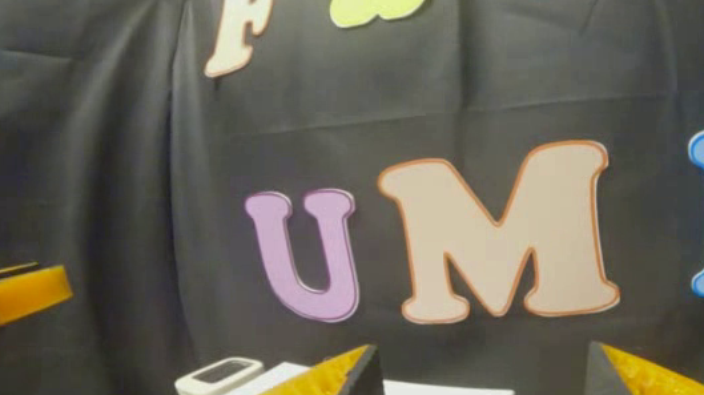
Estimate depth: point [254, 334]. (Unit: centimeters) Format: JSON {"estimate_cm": 93.6}
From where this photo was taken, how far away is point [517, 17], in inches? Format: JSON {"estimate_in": 23.3}
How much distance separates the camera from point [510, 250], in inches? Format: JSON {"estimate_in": 23.9}
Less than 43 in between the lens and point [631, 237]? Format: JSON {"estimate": true}
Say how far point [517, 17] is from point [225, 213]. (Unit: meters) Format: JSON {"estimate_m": 0.746}
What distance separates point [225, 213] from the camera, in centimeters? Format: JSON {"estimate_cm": 94.9}
